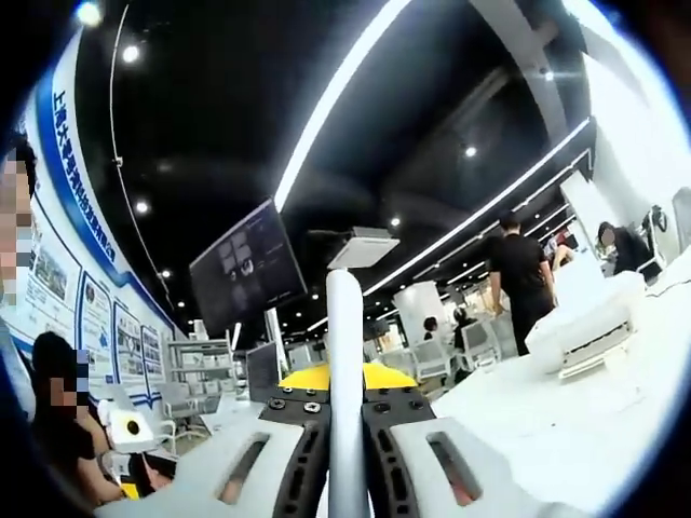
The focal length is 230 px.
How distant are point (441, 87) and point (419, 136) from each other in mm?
663

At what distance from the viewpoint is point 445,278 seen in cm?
577.5

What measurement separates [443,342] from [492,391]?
252.2 cm

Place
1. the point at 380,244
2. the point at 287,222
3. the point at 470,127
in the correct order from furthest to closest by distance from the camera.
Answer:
the point at 380,244
the point at 287,222
the point at 470,127

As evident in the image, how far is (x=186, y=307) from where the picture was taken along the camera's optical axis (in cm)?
413.5

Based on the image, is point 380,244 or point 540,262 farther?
point 380,244

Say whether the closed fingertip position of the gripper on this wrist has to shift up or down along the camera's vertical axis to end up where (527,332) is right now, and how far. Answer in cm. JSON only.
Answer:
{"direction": "down", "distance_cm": 46.0}

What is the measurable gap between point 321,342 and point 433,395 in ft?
10.631

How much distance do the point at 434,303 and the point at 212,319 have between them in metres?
5.622

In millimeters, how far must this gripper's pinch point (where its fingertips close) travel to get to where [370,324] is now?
5074

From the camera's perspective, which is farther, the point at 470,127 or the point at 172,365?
the point at 172,365

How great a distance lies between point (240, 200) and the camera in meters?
2.437

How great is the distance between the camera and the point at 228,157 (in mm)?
1923

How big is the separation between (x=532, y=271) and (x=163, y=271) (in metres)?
4.732

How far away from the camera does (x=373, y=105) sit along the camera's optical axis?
5.895 feet

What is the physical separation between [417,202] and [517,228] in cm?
190.2

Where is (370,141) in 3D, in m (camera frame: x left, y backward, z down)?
(-0.267, -2.187, -1.292)

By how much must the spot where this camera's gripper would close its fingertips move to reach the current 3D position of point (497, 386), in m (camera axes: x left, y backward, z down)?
(-0.492, -0.422, 0.360)

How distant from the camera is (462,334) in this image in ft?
7.261

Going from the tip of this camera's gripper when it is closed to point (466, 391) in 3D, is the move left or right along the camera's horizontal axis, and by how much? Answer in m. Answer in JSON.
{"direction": "right", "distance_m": 0.438}

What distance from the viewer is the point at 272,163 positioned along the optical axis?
218.0 centimetres

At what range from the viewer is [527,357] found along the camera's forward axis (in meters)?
0.642

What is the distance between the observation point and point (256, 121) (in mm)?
1708

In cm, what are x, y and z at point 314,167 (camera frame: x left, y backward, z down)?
(34.1, -232.9, -103.8)

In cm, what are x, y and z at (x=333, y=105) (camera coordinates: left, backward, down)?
(8.9, -130.5, -109.1)

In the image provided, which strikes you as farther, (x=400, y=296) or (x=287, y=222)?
(x=400, y=296)

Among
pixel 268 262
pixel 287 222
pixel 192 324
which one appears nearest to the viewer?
pixel 268 262
